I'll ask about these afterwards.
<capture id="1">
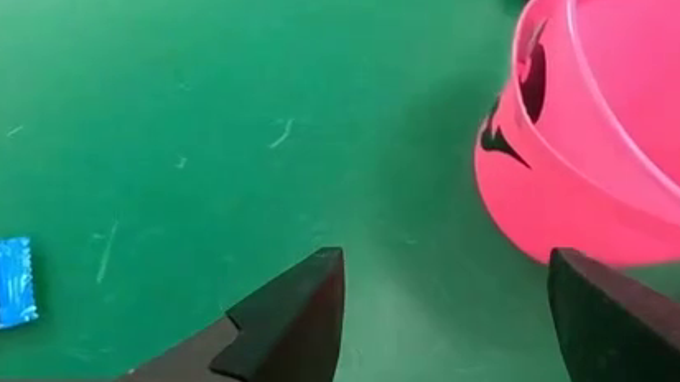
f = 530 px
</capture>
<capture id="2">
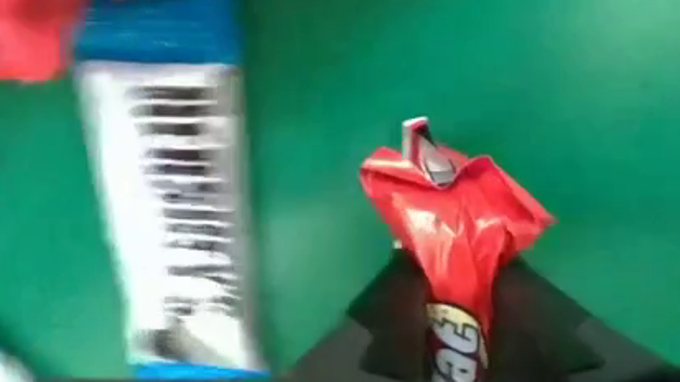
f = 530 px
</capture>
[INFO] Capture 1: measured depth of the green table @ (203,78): 27 centimeters
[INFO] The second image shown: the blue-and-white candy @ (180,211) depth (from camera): 12 centimeters
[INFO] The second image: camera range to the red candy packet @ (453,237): 9 centimeters
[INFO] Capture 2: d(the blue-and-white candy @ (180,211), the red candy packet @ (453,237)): 6 centimeters
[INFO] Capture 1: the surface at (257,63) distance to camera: 28 centimeters
